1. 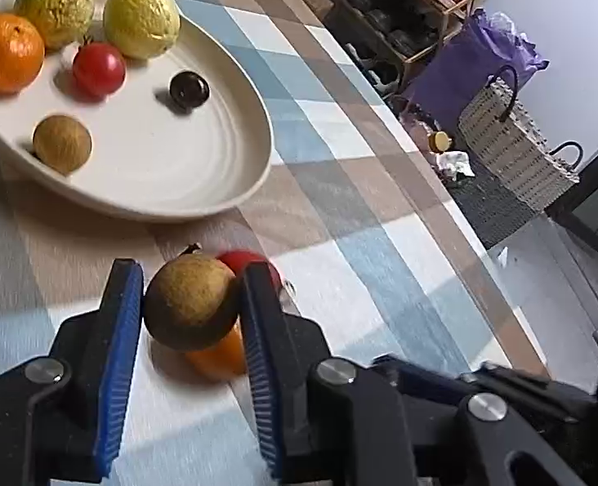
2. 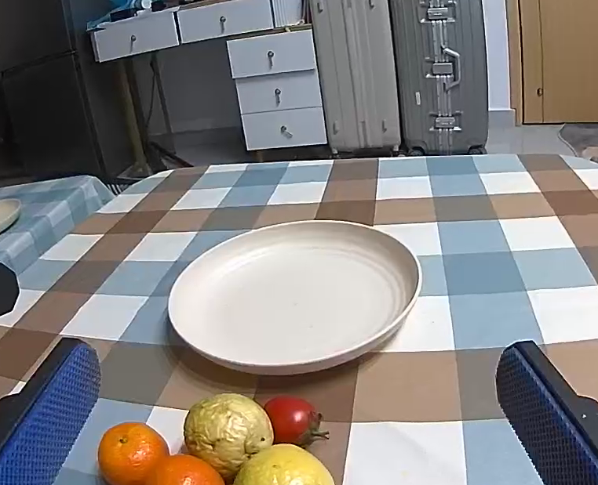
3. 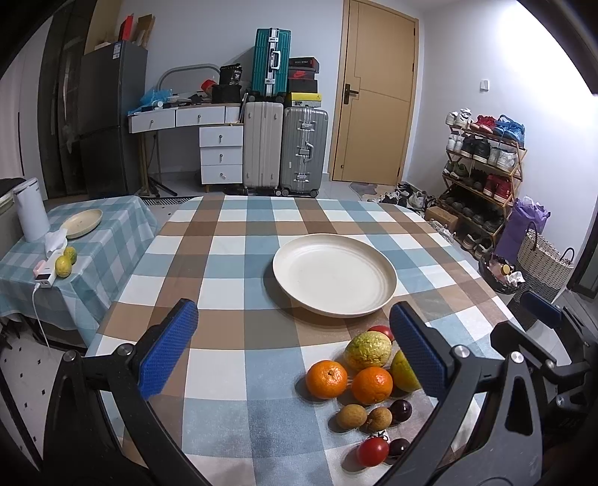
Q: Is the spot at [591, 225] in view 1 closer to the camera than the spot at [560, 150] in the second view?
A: No.
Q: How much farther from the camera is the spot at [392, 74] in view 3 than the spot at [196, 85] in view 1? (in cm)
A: 179.7 cm.
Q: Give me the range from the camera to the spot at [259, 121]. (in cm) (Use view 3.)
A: Roughly 168.1 cm.
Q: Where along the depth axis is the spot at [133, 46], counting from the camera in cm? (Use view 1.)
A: Roughly 28.7 cm.
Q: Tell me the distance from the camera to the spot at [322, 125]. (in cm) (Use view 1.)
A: Roughly 42.5 cm.
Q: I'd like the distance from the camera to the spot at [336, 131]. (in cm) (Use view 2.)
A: Roughly 201.1 cm.
